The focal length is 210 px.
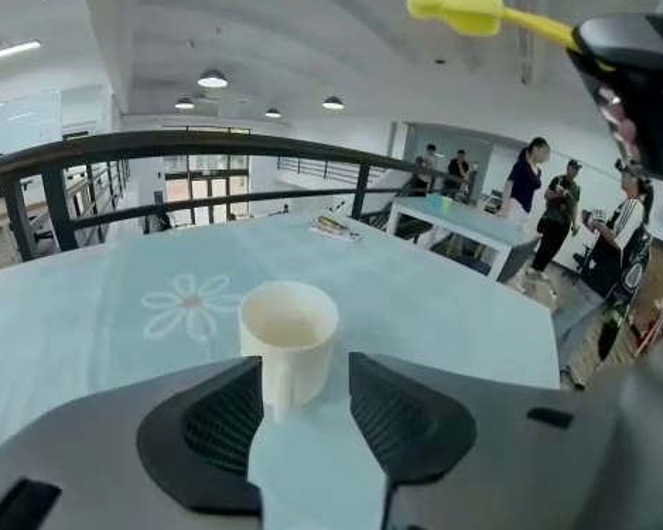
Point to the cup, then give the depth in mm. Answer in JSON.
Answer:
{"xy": [287, 324], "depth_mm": 189}

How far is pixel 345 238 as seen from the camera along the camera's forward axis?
562 mm

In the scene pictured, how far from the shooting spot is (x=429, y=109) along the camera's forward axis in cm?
436.3

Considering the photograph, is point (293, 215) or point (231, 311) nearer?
point (231, 311)

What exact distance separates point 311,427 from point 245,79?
6153 millimetres

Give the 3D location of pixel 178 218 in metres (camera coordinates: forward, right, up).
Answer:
(4.872, -4.161, 1.267)

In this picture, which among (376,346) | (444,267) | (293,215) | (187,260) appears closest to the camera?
(376,346)

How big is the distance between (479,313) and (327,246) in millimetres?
352

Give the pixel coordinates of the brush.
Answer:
(470, 7)

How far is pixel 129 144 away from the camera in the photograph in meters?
0.368

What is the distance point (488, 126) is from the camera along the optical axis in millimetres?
3833

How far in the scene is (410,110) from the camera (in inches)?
180.93

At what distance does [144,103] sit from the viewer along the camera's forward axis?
3.096 m

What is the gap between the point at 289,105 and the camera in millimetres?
5173

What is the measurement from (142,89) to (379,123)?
237.56 inches

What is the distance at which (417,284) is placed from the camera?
0.419 metres

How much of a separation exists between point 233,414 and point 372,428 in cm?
5.8

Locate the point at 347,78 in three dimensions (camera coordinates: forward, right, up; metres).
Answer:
(4.566, 0.546, 4.977)

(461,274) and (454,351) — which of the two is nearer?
(454,351)
